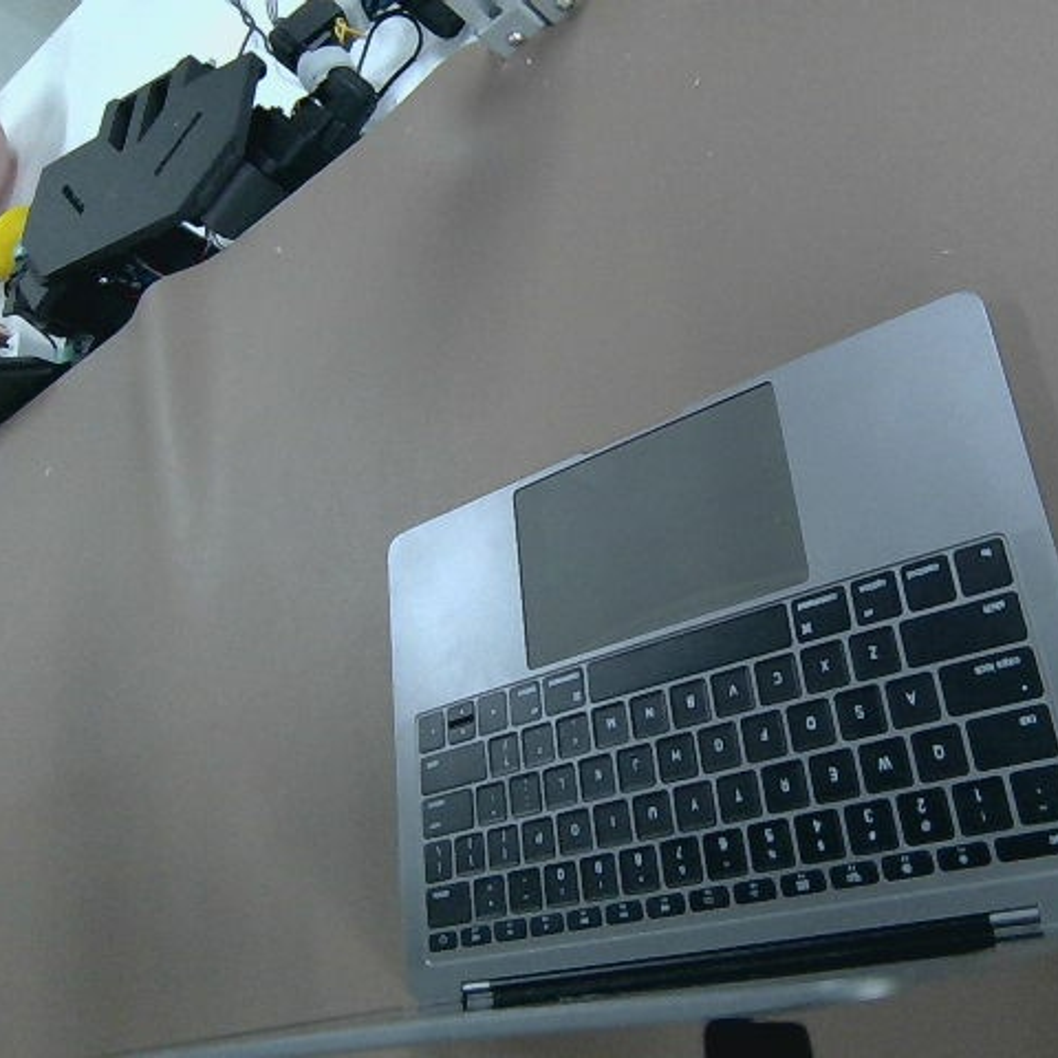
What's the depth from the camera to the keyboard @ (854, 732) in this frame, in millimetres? 349 millimetres
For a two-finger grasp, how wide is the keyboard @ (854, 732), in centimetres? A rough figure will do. 10 centimetres
